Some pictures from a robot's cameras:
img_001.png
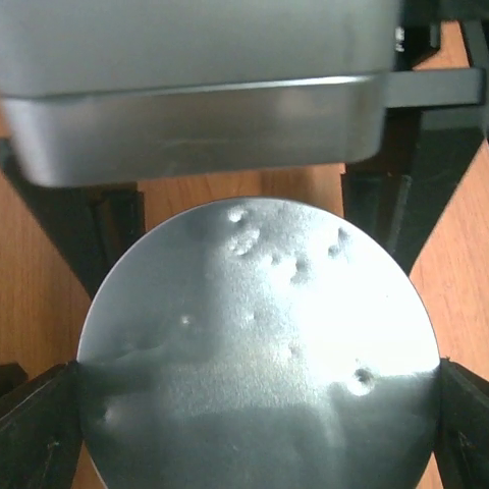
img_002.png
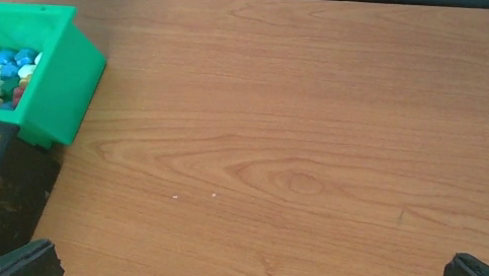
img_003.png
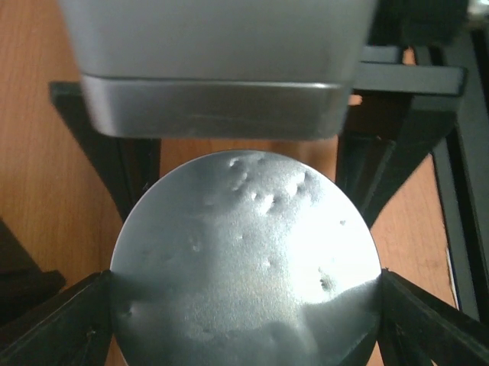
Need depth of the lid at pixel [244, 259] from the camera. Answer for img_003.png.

Looks like 8.9 centimetres.

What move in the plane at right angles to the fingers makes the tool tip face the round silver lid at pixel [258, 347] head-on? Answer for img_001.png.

0.0 centimetres right and 1.3 centimetres up.

